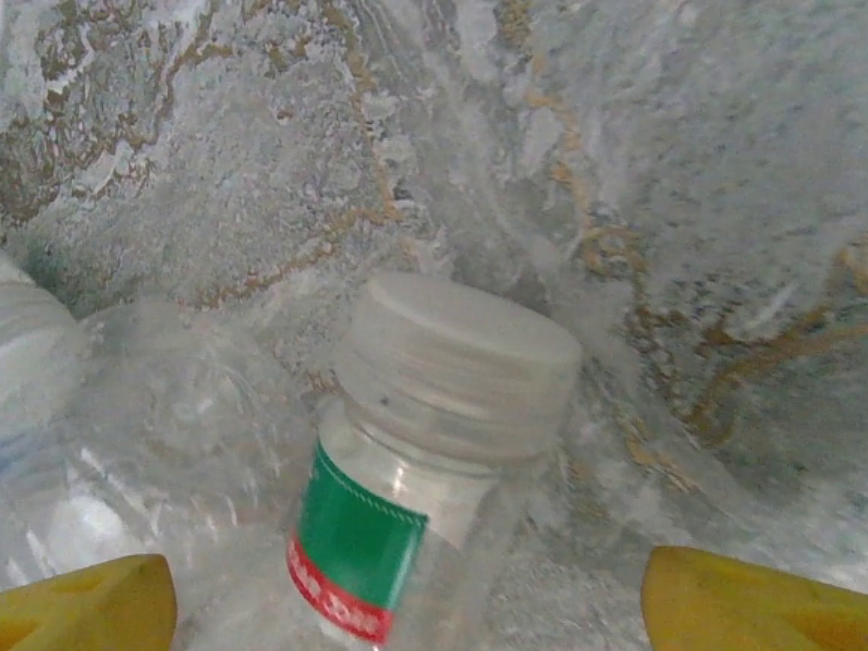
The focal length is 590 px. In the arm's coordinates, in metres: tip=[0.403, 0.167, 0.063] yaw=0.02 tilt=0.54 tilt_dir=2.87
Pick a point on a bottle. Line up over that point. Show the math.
Bottle: pixel (356, 620)
Where the gripper would land: (413, 576)
Error right in the picture: about -0.009 m
Error up in the picture: about -0.010 m
Picture right, in the arm's axes = (cos(yaw), sin(yaw)) = (cos(0.02), sin(0.02)) = (1.000, 0.020)
Picture up, in the arm's axes = (-sin(yaw), cos(yaw)) = (-0.020, 1.000)
Move = error right * picture right + error up * picture up = -0.009 * (1.000, 0.020) + (-0.010) * (-0.020, 1.000) = (-0.009, -0.010) m
Goal = tip + move = (0.403, 0.167) + (-0.009, -0.010) = (0.394, 0.157) m
Length of the move = sqrt((-0.009)^2 + (-0.010)^2) = 0.013 m
Lined up already (within 0.02 m)? 0.013 < 0.02, so yes
